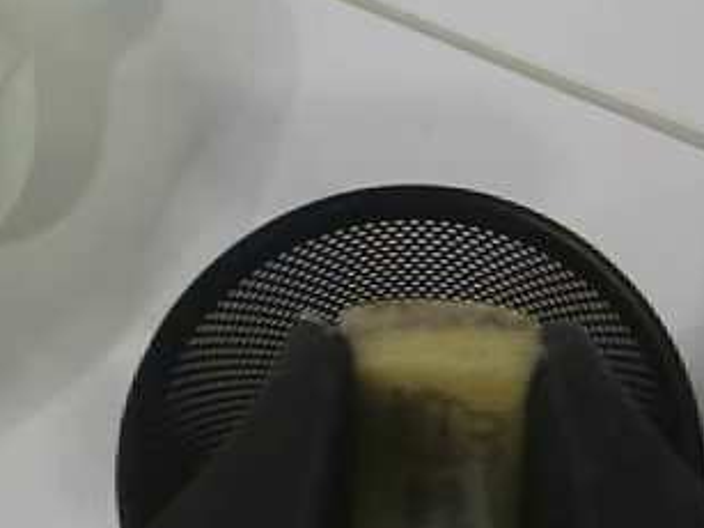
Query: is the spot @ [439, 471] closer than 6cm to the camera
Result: no
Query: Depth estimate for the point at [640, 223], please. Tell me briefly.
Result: Measured from the camera, the point at [640, 223] is 29.9cm away.
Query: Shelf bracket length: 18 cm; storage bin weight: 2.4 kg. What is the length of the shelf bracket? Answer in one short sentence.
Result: The shelf bracket is 18 cm long.
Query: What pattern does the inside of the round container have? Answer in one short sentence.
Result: It has a mesh pattern of many small holes.
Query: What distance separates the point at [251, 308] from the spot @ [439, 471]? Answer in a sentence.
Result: The spot @ [439, 471] lies at a distance from the point at [251, 308] of about 8.1cm.
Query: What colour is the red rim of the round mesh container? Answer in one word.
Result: Black
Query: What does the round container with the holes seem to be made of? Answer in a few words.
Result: Black metal mesh
